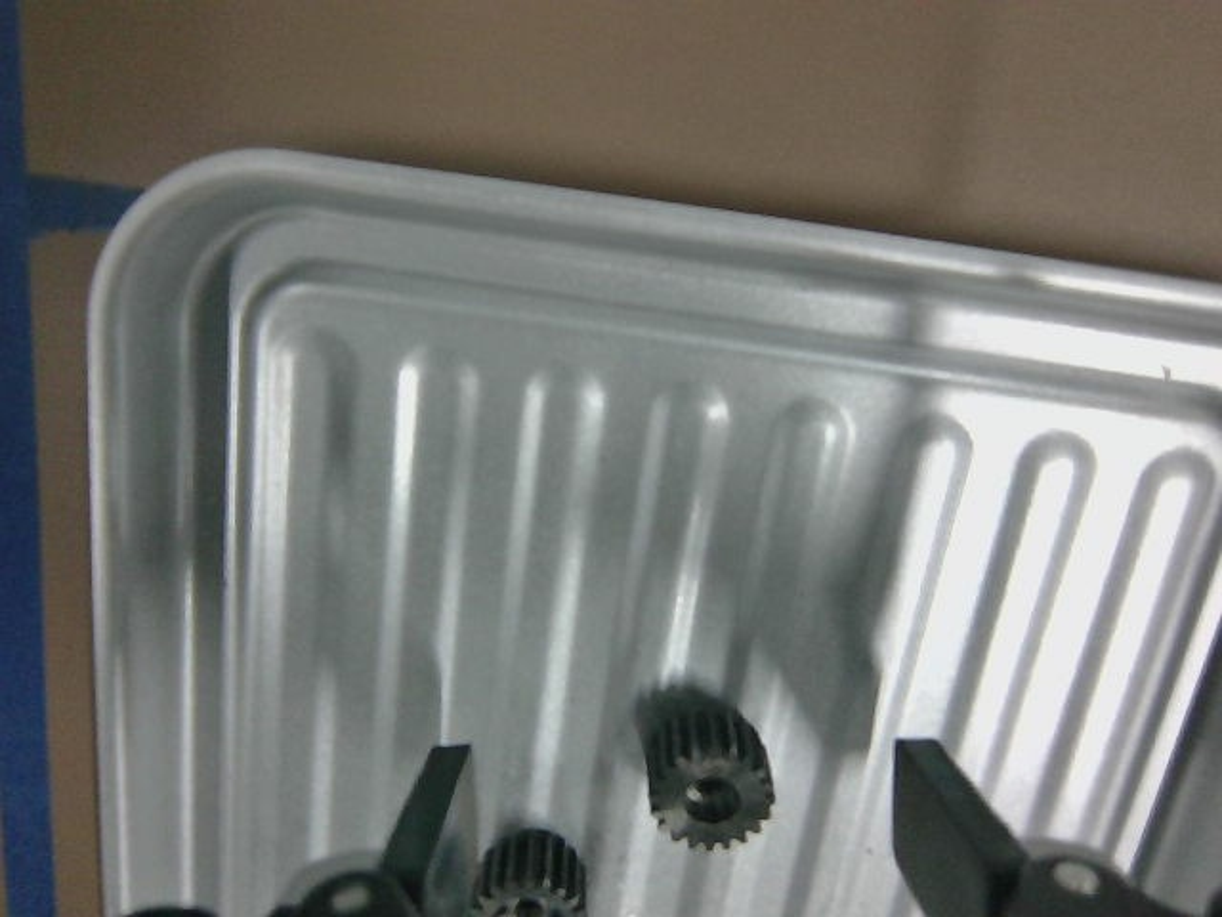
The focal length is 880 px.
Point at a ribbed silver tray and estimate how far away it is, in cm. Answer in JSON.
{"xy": [472, 459], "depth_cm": 14.2}
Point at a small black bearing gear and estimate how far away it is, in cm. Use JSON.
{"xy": [707, 759], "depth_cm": 14.5}
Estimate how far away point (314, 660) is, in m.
0.15
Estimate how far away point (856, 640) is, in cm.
15.0
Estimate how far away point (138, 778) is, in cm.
16.0
